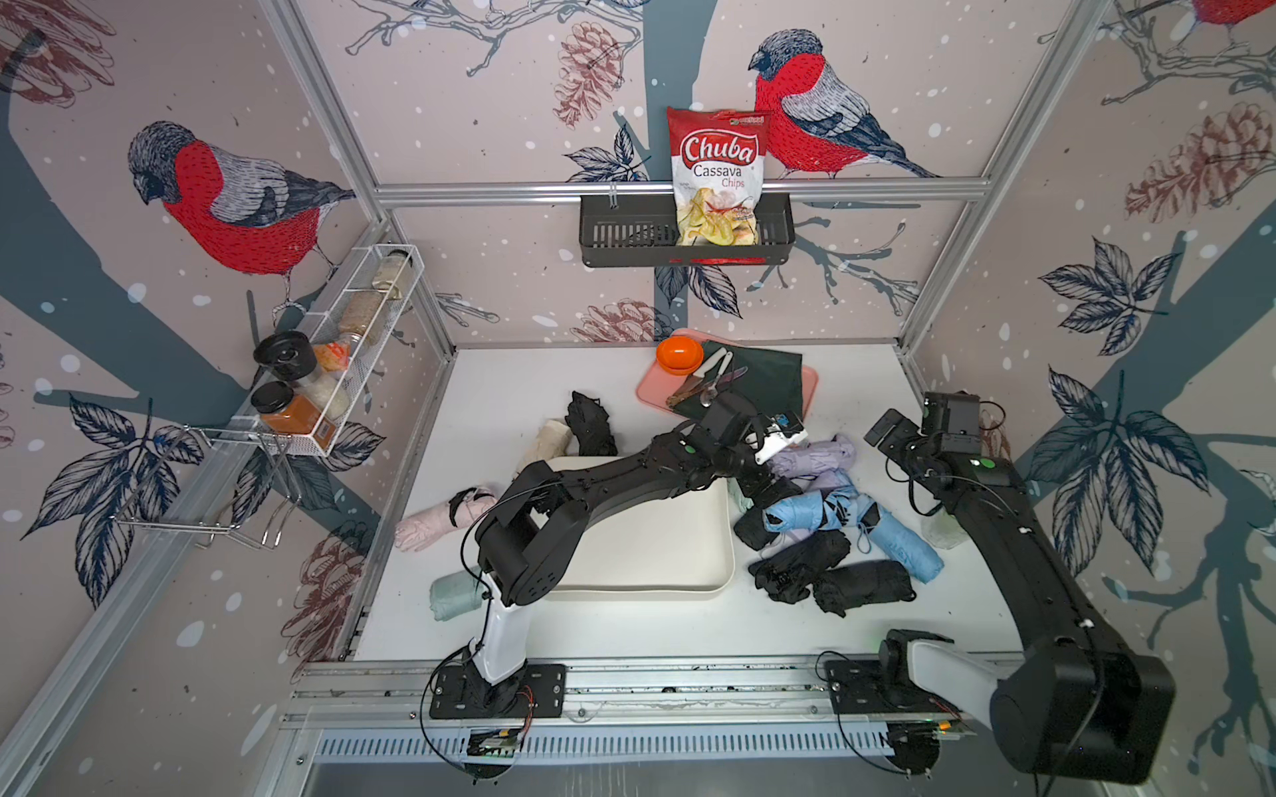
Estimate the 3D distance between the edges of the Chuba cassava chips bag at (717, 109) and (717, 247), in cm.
23.2
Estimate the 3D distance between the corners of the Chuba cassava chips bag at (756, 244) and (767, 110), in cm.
22.3
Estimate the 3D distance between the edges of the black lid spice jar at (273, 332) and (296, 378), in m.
0.073
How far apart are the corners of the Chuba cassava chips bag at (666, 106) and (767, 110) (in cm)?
17.5
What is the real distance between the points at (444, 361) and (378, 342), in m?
0.477
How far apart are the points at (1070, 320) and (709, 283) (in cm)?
67.6
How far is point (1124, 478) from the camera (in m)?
0.705
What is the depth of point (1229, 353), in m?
0.575
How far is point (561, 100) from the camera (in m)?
0.852
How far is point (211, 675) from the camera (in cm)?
75.7
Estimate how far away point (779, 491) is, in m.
0.751
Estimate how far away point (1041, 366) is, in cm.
83.7
